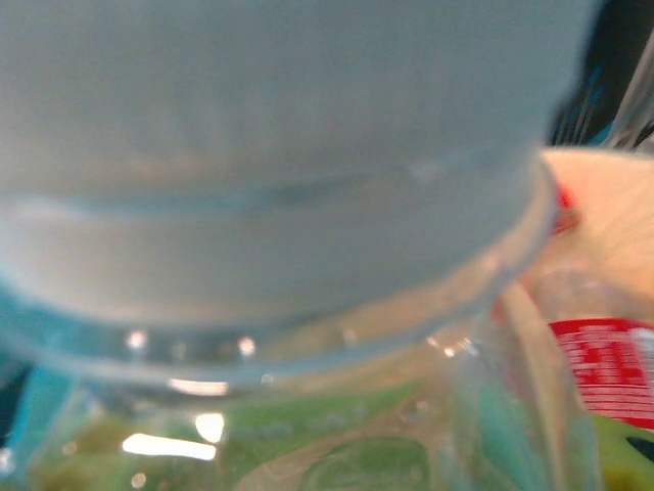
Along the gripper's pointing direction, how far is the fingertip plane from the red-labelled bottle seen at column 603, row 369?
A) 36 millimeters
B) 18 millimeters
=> A
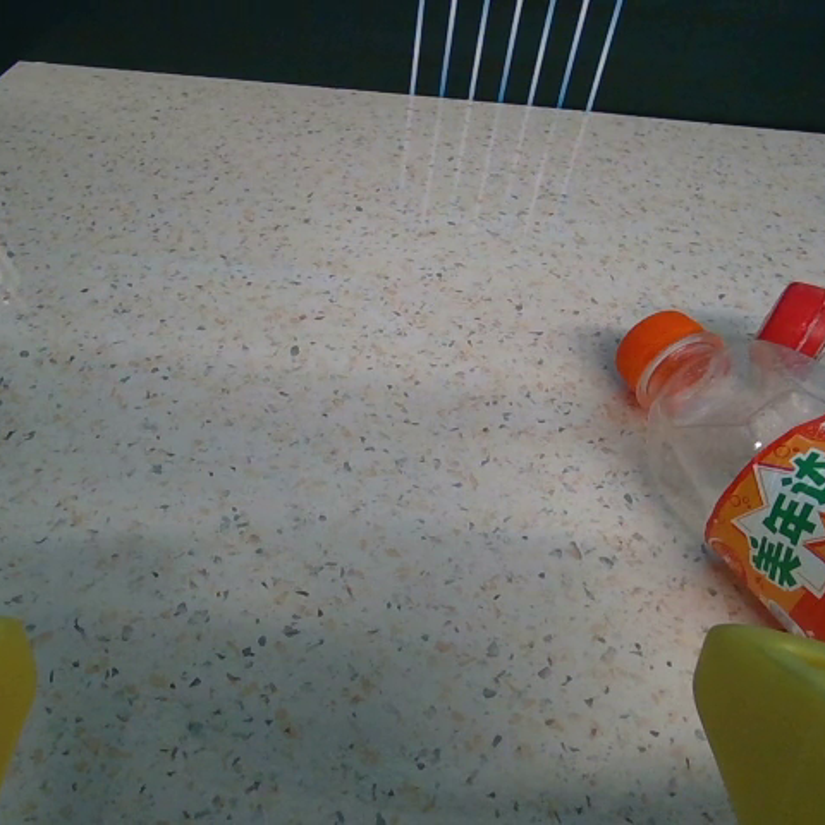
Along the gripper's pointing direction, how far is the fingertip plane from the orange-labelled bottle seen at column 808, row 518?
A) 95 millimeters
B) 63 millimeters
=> B
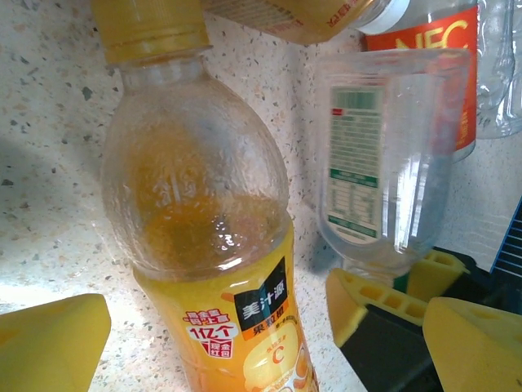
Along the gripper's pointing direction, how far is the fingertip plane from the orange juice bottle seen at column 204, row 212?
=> 12 millimeters
